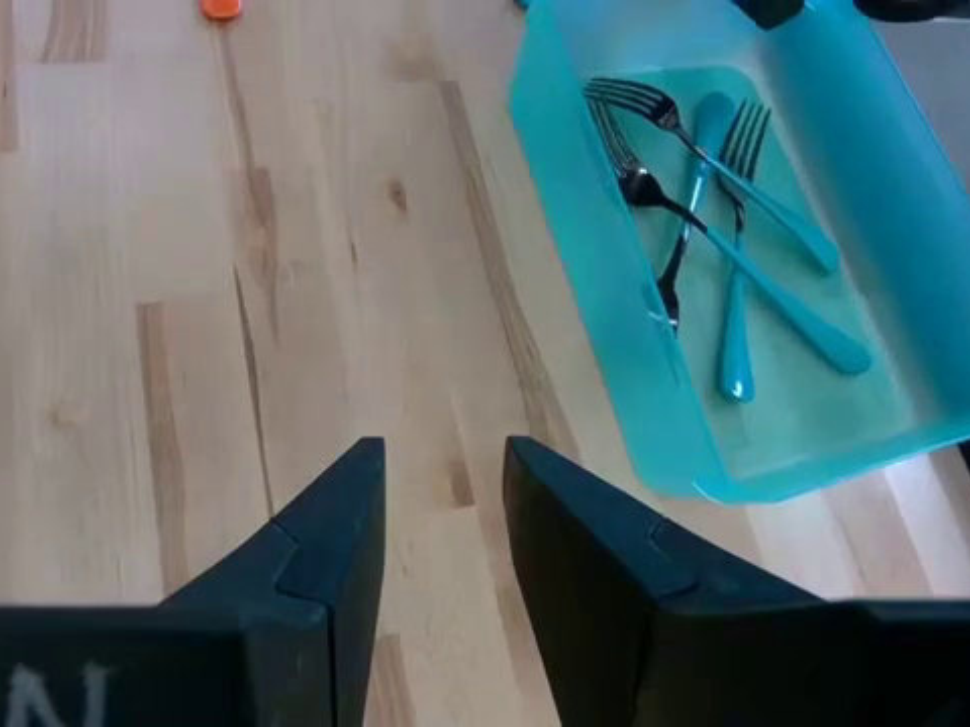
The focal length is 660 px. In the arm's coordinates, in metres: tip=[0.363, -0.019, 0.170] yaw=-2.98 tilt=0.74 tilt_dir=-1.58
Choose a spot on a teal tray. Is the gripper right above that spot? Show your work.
Teal tray: at (928, 295)
Spot straight below the gripper: (357, 555)
Gap right in the picture: about 0.291 m
Gap up in the picture: about 0.129 m
Picture right, in the arm's axes = (cos(yaw), sin(yaw)) = (cos(-2.98), sin(-2.98)) = (-0.987, -0.161)
Picture up, in the arm's axes = (-sin(yaw), cos(yaw)) = (0.161, -0.987)
Move = gap right * picture right + gap up * picture up = 0.291 * (-0.987, -0.161) + 0.129 * (0.161, -0.987) = (-0.266, -0.174) m
Target = tip + move = (0.363, -0.019) + (-0.266, -0.174) = (0.097, -0.193) m
Distance to move = sqrt((-0.266)^2 + (-0.174)^2) = 0.318 m
Lined up (within 0.02 m)? 0.318 >= 0.02, so no
